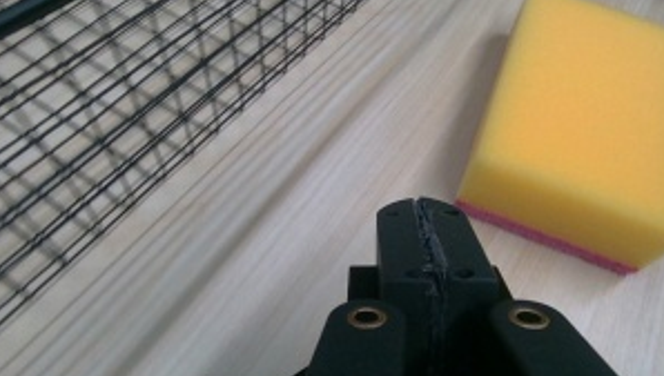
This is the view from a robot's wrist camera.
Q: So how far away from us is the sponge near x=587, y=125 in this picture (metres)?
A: 0.161
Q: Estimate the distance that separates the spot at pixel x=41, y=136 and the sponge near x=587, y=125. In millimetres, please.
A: 183
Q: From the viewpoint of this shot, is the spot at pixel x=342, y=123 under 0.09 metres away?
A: no
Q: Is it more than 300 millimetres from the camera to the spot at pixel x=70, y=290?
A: no
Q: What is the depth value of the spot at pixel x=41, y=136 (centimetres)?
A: 16.6
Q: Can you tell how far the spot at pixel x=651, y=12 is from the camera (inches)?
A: 9.8
